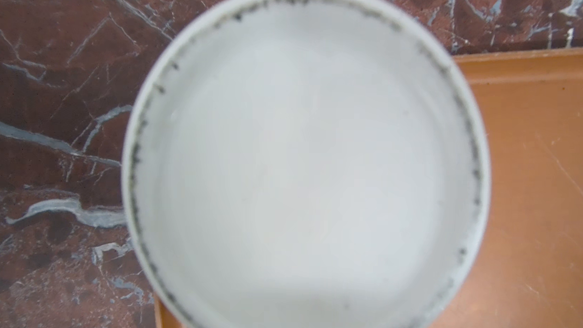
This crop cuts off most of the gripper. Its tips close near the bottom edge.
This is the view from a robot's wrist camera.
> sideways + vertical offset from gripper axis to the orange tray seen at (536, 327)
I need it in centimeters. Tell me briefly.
It's 13.4 centimeters to the right and 3.8 centimeters down.
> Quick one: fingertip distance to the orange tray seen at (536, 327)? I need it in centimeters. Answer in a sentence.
The gap between the jaw tips and the orange tray seen at (536, 327) is about 14.0 centimeters.
